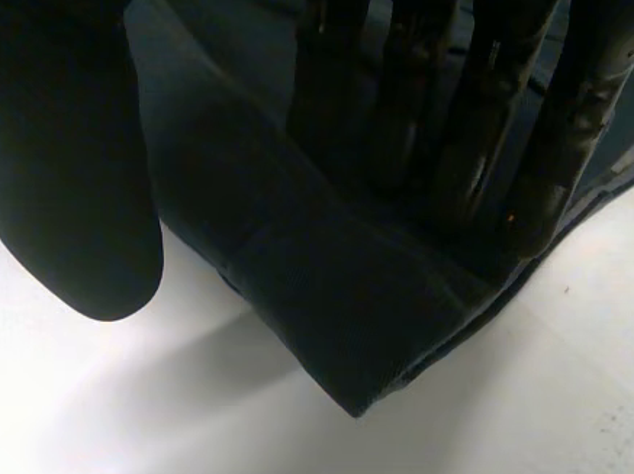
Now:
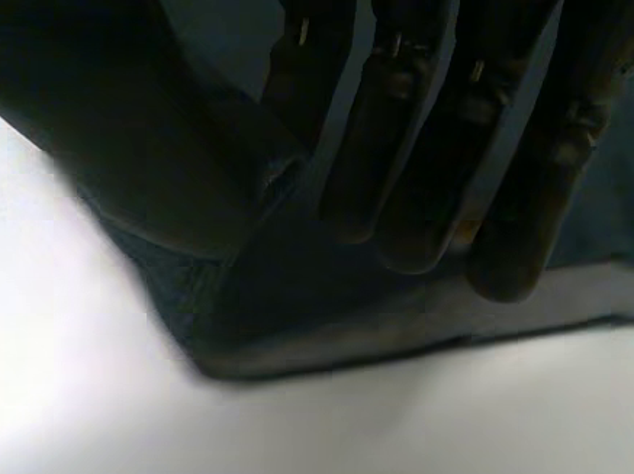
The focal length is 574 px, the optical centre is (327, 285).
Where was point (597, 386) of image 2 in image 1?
out of view
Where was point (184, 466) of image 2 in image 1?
out of view
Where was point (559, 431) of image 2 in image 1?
out of view
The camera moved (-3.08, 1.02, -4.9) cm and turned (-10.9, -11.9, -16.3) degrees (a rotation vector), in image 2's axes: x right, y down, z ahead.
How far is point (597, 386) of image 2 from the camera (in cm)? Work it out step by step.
In image 1: out of view, so can't triangulate
Depth by eye ≈ 20.3 cm
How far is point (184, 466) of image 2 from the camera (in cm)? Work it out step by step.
In image 1: out of view, so can't triangulate
Depth by eye ≈ 16.5 cm
